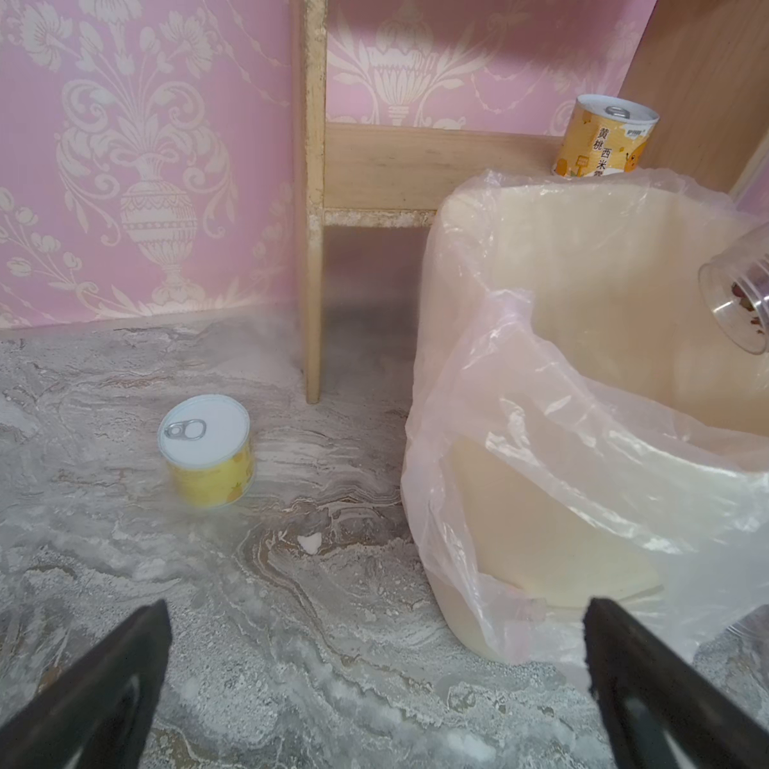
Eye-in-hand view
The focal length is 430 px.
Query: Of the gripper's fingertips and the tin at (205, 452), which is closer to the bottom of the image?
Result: The gripper's fingertips are closer to the bottom edge than the tin at (205, 452).
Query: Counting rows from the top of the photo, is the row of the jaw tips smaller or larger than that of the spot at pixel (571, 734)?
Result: The row number is smaller for the jaw tips.
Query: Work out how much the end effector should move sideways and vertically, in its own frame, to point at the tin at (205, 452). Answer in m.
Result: Move the gripper 0.142 metres to the left and 0.125 metres down.
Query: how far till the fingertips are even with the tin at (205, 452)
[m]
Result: Approximately 0.230 metres.
